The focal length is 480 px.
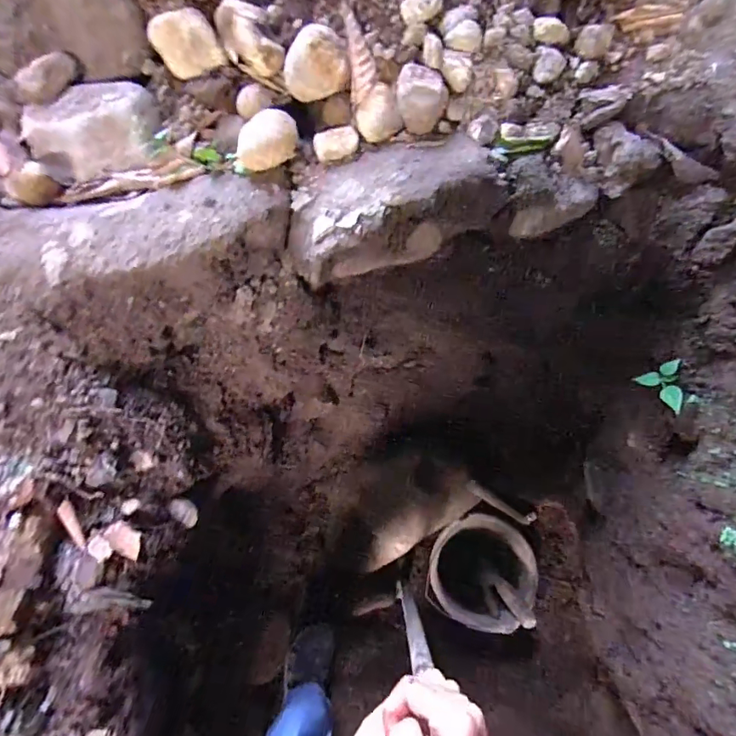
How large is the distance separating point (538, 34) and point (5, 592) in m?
0.894

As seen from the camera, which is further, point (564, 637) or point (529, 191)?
point (564, 637)

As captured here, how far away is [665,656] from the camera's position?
0.727m

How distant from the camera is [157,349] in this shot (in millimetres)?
631

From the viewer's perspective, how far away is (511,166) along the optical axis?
0.563 m

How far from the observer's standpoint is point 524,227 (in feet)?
1.927

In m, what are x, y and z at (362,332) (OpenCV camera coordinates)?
(-0.010, -0.062, 0.845)

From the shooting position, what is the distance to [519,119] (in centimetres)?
57.9

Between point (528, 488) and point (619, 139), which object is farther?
point (528, 488)

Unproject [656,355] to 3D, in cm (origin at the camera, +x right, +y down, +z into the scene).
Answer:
(42.8, -1.8, 71.0)

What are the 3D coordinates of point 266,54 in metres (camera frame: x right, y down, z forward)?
(-0.120, -0.370, 0.565)

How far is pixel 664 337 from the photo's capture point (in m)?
0.694

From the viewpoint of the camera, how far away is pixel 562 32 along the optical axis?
0.580 metres

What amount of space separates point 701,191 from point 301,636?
1163 mm

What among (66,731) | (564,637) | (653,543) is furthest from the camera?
(564,637)

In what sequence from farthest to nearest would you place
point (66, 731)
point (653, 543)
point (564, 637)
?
1. point (564, 637)
2. point (653, 543)
3. point (66, 731)

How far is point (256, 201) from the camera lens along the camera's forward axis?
566 mm

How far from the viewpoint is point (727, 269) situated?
0.597 metres

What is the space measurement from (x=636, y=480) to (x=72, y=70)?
39.21 inches

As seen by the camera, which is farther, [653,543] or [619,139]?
[653,543]

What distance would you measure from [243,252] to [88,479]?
0.346m

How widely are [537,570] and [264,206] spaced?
996 mm

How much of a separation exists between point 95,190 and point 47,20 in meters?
0.224
